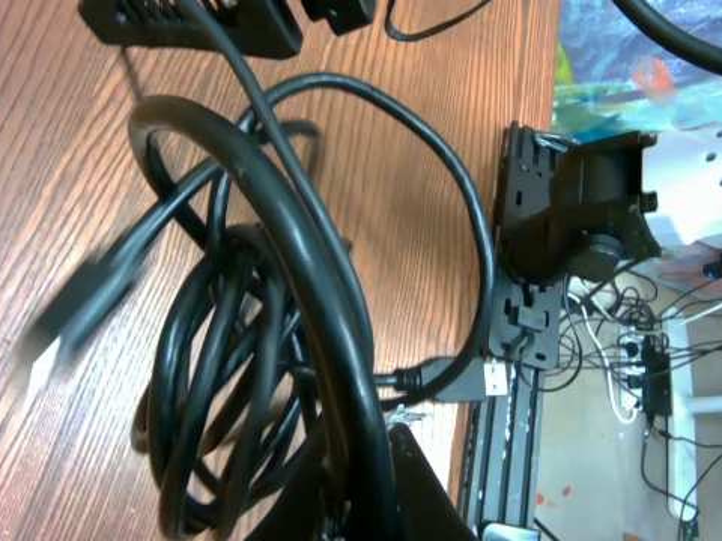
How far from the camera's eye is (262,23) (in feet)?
0.537

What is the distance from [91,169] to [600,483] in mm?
1486

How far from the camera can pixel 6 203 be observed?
0.354m

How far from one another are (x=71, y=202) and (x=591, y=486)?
4.795 feet

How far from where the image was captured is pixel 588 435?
54.57 inches

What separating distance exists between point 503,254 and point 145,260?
0.967 feet

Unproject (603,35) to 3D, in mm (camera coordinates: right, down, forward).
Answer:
(427, -414, 842)

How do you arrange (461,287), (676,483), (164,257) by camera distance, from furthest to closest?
(676,483) → (461,287) → (164,257)

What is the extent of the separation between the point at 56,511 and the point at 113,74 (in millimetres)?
328

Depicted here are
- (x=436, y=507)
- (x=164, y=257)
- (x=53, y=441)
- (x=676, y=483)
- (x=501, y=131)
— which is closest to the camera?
(x=436, y=507)

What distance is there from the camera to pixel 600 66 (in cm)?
90.4

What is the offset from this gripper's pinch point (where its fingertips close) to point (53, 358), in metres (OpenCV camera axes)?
(-0.210, 0.026, 0.239)

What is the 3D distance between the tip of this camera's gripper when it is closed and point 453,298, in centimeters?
35.5

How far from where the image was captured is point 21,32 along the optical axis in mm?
392

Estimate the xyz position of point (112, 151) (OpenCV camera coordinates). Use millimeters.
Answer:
(-195, -94, 387)

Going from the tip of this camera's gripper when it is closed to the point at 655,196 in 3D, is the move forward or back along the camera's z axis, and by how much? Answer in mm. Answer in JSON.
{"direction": "forward", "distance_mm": 198}

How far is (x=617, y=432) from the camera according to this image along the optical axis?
1.419 metres

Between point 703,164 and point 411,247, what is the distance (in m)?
0.228

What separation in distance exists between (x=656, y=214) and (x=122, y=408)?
0.371 metres

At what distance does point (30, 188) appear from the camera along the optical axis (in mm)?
361

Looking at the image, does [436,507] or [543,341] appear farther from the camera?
[543,341]

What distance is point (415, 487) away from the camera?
0.225ft

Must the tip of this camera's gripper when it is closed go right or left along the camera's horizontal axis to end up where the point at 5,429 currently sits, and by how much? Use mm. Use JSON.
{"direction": "left", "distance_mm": 229}

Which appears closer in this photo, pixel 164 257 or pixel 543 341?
pixel 164 257

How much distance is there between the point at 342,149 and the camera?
45.0cm

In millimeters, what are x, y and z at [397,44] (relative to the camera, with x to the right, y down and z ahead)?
(38, -235, 506)

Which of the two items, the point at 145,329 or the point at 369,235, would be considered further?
the point at 369,235
